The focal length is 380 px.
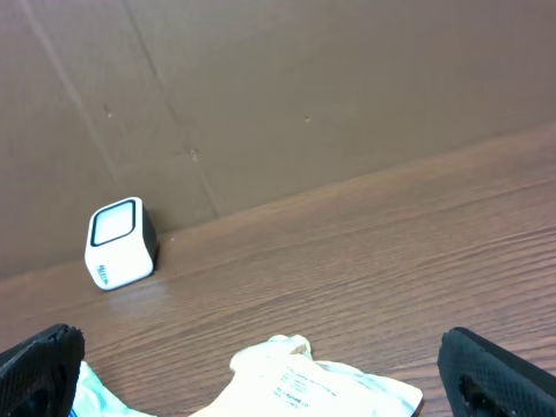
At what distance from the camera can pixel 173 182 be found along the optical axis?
63.7 cm

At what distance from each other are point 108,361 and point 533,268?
431 millimetres

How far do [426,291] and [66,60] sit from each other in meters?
0.582

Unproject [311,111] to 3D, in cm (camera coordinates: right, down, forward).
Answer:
(5.0, -14.9, 58.2)

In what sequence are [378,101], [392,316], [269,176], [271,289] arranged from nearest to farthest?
[392,316], [271,289], [378,101], [269,176]

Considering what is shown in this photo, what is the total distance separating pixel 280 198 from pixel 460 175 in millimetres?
275

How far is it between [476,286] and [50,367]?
0.346 meters

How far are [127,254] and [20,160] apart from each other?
29.4cm

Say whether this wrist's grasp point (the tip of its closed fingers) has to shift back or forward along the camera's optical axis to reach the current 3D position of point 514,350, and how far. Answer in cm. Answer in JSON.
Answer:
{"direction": "forward", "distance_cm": 18.1}

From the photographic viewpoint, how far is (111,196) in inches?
25.68

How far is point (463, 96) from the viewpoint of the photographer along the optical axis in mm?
569

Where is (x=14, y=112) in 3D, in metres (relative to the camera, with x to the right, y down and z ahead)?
(-0.429, -0.155, 0.589)

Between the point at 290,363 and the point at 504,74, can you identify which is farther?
the point at 504,74

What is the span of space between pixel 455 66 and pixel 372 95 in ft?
0.402

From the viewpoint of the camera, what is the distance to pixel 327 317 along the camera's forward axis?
0.361 meters

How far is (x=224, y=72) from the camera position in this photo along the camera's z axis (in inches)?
21.93

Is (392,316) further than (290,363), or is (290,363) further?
(392,316)

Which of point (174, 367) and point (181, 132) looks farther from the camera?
point (181, 132)

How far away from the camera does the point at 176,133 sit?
600mm

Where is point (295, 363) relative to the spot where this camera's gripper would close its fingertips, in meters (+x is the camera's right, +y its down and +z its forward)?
(0.018, 0.083, 0.192)

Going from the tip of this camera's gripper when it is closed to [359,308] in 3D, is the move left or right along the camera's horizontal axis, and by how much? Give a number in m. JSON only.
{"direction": "right", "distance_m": 0.081}

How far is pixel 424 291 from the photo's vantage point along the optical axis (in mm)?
352

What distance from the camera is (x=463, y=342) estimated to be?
0.282 feet

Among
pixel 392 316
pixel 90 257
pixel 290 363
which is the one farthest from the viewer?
pixel 90 257

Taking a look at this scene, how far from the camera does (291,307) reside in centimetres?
39.0

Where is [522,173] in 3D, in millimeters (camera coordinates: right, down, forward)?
(307, -44, 480)

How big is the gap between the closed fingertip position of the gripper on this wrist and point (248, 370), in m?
0.226
